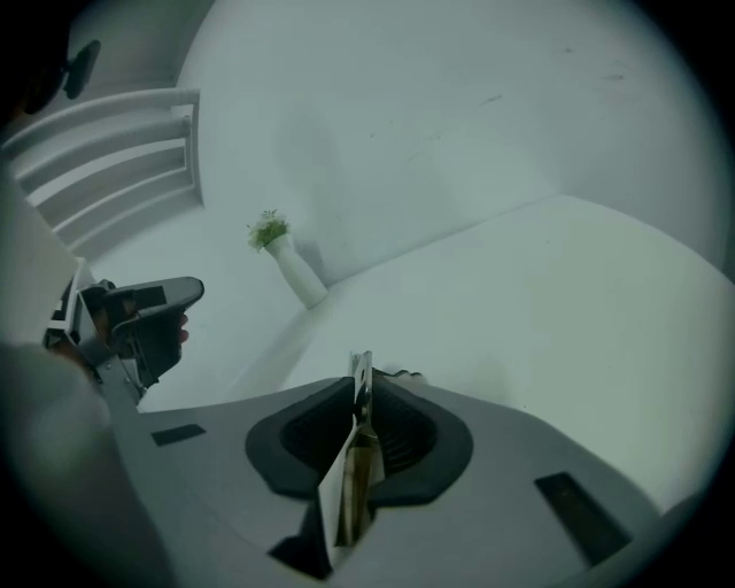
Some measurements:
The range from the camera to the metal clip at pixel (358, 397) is 0.098 metres.
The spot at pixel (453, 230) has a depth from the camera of 0.394 metres.
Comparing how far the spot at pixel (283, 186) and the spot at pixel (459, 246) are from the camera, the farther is the spot at pixel (283, 186).
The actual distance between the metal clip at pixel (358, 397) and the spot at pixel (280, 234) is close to 0.504 metres.
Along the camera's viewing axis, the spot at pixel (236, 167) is 0.538 metres out.
